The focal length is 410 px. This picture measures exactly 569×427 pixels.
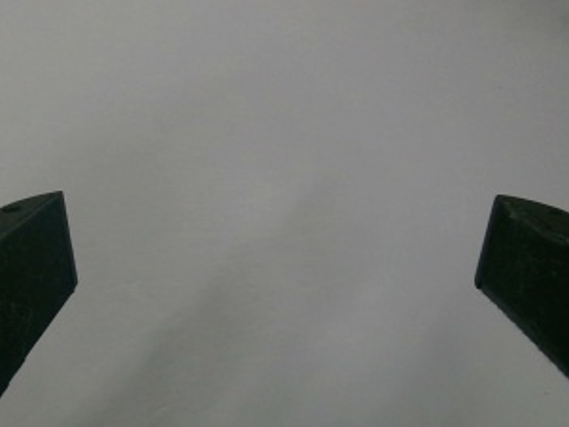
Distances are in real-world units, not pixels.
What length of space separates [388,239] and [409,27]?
5.39 inches

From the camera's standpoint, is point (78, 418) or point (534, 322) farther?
point (78, 418)

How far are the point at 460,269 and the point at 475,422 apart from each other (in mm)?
58

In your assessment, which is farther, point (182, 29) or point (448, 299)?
point (182, 29)

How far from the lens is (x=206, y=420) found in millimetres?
134

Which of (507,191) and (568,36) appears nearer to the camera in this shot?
(507,191)

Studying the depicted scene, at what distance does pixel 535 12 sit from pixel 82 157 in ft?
0.92

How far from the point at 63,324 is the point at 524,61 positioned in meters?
0.27

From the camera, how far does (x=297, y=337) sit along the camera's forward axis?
5.97 inches

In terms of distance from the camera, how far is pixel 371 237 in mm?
177

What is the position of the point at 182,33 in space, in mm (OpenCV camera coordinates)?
(-55, -97, 217)

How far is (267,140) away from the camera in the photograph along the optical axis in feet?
0.63

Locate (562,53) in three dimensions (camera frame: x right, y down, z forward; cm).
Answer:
(16.2, -9.3, 25.4)

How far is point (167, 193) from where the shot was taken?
0.561 feet

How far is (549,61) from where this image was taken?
24.8 centimetres

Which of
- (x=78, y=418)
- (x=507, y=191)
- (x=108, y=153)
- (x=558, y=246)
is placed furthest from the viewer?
(x=507, y=191)

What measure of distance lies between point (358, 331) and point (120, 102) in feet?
0.48

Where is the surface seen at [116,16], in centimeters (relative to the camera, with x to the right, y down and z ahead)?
(-9.2, -10.8, 21.7)

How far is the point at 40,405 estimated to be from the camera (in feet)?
0.42

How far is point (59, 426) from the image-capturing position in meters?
0.12

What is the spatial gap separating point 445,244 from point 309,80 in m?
0.10

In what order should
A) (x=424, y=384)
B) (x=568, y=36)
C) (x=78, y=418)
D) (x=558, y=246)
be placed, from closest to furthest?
(x=558, y=246) → (x=78, y=418) → (x=424, y=384) → (x=568, y=36)

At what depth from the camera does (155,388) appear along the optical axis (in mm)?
135
